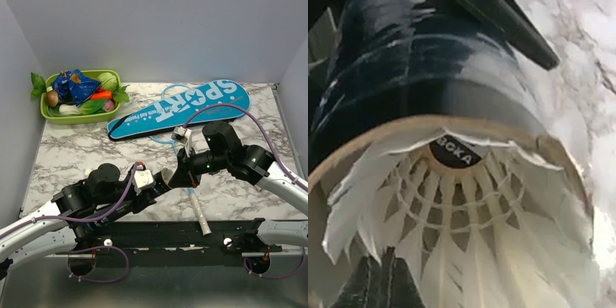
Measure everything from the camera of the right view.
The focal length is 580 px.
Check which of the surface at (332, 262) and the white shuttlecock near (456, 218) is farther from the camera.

I'd go with the white shuttlecock near (456, 218).

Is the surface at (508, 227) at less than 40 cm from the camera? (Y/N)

Y

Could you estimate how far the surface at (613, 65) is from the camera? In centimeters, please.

39.6 cm or so.

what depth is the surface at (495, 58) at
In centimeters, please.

Close to 15.5 cm.

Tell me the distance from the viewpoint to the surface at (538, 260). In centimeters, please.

The camera is 14.5 cm from the surface at (538, 260).

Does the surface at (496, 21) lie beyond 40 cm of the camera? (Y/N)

N

